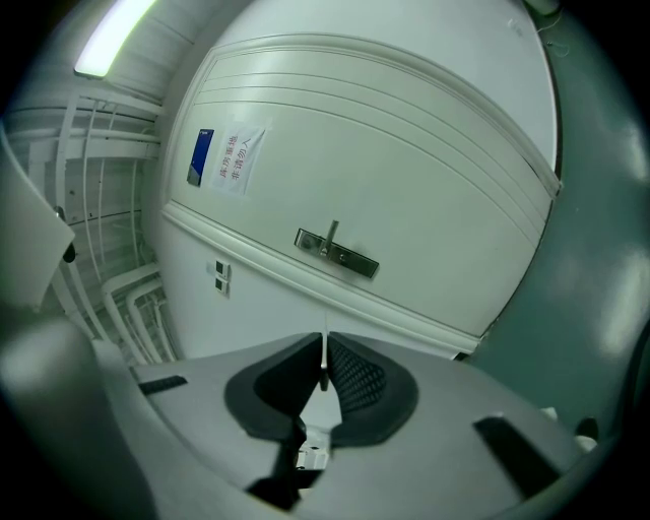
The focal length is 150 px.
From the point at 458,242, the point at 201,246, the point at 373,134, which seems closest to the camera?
the point at 373,134

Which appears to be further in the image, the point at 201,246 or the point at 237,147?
the point at 201,246

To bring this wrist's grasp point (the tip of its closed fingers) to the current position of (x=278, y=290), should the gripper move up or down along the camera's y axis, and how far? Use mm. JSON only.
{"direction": "down", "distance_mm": 68}

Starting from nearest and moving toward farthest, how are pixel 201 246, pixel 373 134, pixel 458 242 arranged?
1. pixel 373 134
2. pixel 458 242
3. pixel 201 246

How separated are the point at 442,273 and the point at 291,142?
0.694 meters

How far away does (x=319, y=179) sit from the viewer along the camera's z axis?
0.438m

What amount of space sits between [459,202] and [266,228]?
671 millimetres

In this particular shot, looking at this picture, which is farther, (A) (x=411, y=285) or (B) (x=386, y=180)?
(A) (x=411, y=285)

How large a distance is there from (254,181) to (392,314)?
704 mm

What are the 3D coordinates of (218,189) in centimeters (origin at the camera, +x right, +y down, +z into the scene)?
(-39.6, -25.9, 46.8)

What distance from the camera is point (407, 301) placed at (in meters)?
0.549

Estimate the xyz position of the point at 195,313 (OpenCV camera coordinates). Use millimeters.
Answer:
(-736, 303, 682)

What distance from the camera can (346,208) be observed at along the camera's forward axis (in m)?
0.462

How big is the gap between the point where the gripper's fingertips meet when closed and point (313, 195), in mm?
434

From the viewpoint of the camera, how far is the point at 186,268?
1.945ft

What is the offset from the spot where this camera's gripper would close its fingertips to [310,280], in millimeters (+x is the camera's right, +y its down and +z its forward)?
(-51, 24, 440)

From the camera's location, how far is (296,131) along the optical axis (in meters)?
0.390

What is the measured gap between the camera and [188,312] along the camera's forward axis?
2.266 ft

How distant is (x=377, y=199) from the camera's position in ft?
1.451

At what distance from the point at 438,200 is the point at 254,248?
0.656 m

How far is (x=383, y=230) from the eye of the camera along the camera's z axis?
47.2cm

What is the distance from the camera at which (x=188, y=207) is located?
1.647ft

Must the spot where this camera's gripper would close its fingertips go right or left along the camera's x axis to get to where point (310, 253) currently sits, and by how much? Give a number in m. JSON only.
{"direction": "left", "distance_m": 0.048}

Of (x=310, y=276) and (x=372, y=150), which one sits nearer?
(x=372, y=150)

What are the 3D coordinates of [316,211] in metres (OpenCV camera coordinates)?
(-0.032, -0.152, 0.473)

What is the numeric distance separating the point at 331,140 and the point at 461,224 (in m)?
0.518

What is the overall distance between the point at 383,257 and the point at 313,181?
33.7 cm
